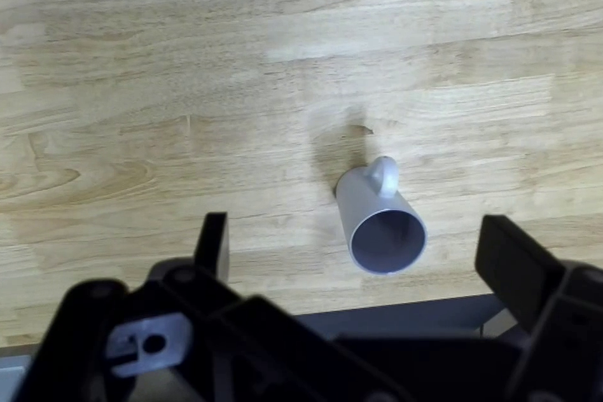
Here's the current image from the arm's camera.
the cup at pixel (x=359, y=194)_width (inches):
2.9
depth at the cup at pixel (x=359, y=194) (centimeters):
53.3
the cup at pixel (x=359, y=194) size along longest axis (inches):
5.4
